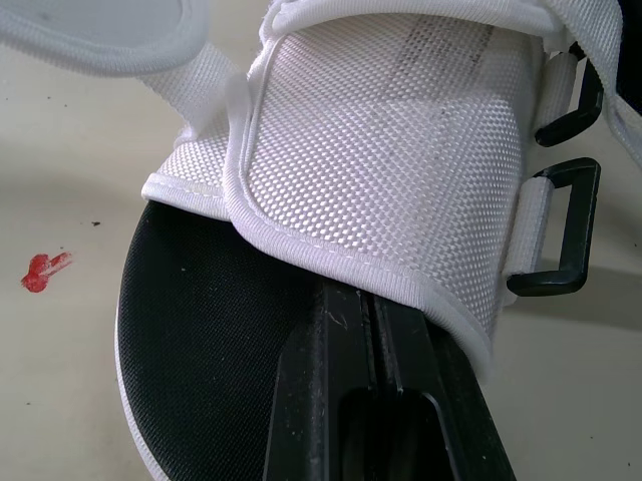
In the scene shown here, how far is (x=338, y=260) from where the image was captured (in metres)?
0.072

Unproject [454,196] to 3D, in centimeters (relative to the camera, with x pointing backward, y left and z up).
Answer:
(-8.2, -2.7, 0.9)

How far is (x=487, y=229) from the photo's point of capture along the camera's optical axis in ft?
0.283

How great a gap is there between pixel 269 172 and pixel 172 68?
0.031 metres

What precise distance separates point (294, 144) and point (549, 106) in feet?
0.241

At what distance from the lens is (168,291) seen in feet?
0.322

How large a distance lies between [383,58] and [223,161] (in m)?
0.046

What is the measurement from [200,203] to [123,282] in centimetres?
3.0

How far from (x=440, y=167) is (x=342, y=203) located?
0.023m

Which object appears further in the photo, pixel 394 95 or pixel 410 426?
pixel 394 95

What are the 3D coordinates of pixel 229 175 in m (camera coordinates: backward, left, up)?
(-0.092, 0.022, 0.015)

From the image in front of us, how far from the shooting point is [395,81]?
3.63 inches

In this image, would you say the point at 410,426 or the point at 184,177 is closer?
the point at 410,426

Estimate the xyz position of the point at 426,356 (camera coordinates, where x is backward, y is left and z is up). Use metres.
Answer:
(-0.061, -0.016, -0.018)

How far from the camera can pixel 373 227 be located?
7.5 cm

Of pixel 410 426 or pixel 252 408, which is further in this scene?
pixel 252 408

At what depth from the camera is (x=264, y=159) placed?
0.092 meters

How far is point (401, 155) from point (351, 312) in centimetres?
3.6

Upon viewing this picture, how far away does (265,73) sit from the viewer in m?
0.102

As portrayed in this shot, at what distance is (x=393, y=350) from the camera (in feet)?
0.200

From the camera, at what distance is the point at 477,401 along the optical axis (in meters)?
0.061
